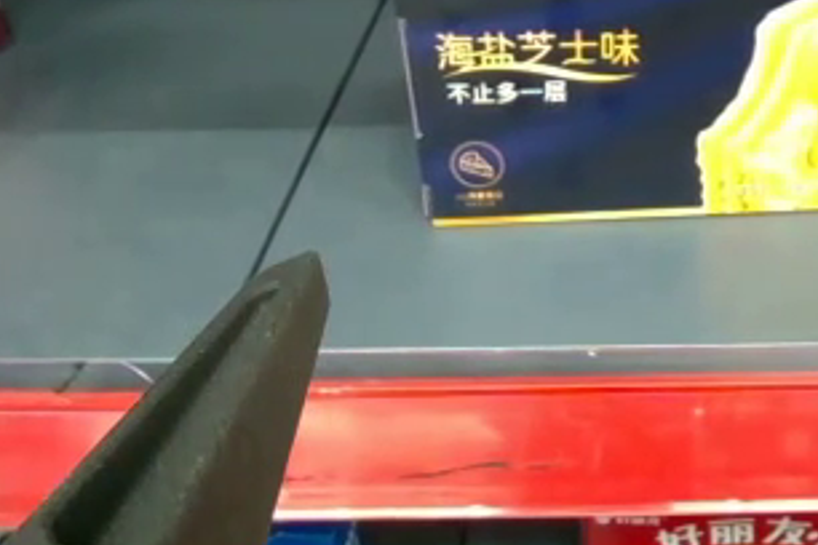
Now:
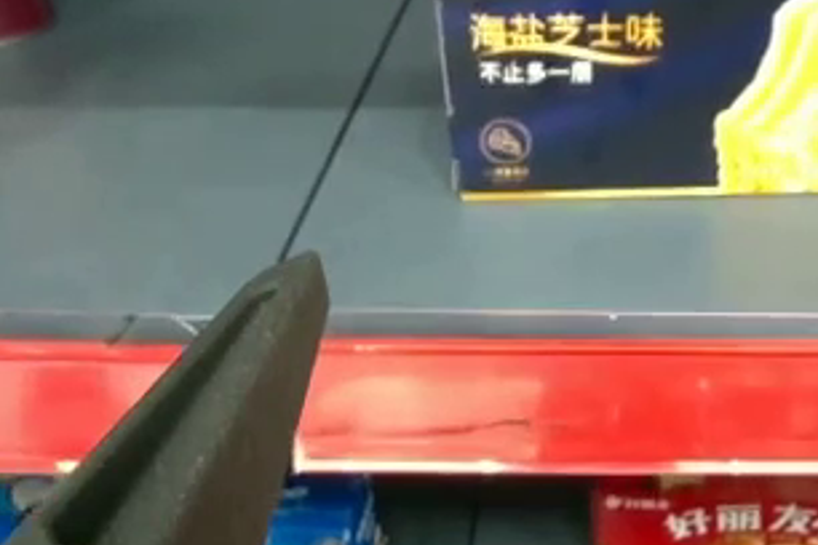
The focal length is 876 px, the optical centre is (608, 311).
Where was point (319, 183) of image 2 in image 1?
[284, 210]
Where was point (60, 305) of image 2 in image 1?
[7, 351]
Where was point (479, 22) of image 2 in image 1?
[446, 42]
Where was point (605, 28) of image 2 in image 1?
[579, 45]
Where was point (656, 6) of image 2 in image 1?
[631, 22]
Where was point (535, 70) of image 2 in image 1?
[506, 90]
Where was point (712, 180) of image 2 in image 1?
[695, 200]
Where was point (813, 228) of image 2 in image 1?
[803, 249]
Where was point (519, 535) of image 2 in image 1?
out of view
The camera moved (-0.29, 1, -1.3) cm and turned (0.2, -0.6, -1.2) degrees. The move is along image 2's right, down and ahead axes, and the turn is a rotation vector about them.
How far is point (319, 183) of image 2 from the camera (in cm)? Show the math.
Same point in image 1: (284, 210)
Lens distortion: small
With the camera's turn undone = (284, 210) rotated by (-0.2, 0.6, 1.2) degrees = (297, 207)
Shift in y = 207 - 183 = 24 px
Pixels from centre = 207 - 311 = -104 px
Depth = (focal length × move down - pixels from centre × move ahead) / shift = (876 × 1 - (-104) × (-1.3)) / 24 = (876 - 135.2) / 24 = 740.8 / 24 = 30.9 cm
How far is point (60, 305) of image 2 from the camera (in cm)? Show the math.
Same point in image 1: (7, 351)
Lens distortion: small
With the camera's turn undone = (7, 351) rotated by (-0.2, 0.6, 1.2) degrees = (20, 341)
Shift in x = 20 - 60 = -40 px
Pixels from centre = 20 - 608 = -588 px
Depth = (focal length × move right - pixels from centre × move ahead) / shift = (876 × (-0.29) - (-588) × (-1.3)) / (-40) = (-254.04 - 764.4) / (-40) = -1018.44 / (-40) = 25.5 cm
